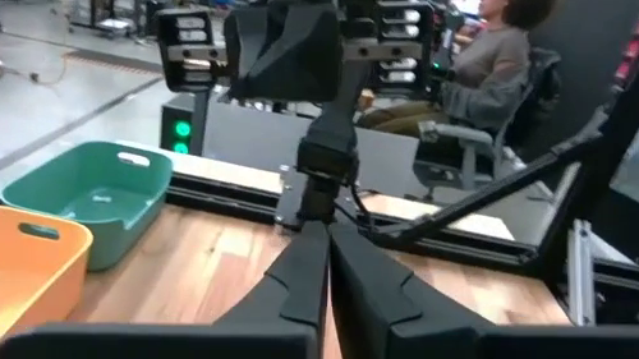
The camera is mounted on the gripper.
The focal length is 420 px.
The spot at [3, 267] further away than the spot at [130, 128]?

No

Which has the larger depth value, the spot at [277, 242] or the spot at [28, 309]?

The spot at [277, 242], I'd say.

Estimate the camera's range to the spot at [346, 53].

That's 10.5 in.

Depth-wise, the spot at [587, 182] or the spot at [492, 77]: which comes first?

Going with the spot at [587, 182].

how far is it the spot at [587, 182] to the spot at [130, 128]

About 115.7 in apart.

